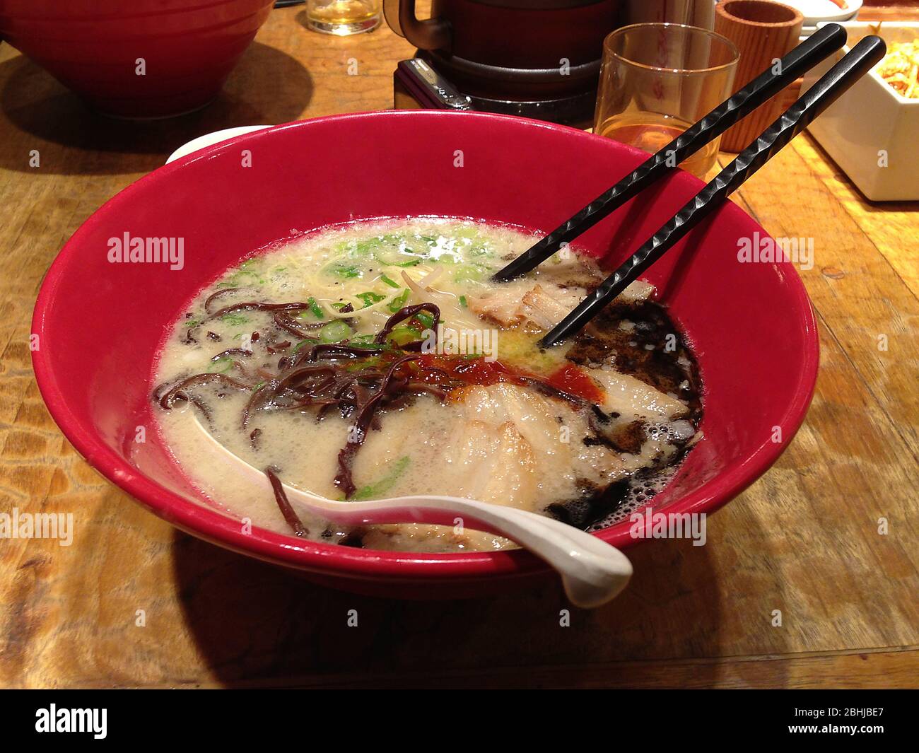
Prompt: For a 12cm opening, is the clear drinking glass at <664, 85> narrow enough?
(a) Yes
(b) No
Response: (a)

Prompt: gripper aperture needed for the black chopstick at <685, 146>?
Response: 0.7cm

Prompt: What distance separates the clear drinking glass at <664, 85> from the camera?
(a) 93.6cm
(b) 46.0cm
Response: (b)

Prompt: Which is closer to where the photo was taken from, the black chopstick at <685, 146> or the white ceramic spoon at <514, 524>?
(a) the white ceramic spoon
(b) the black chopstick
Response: (a)

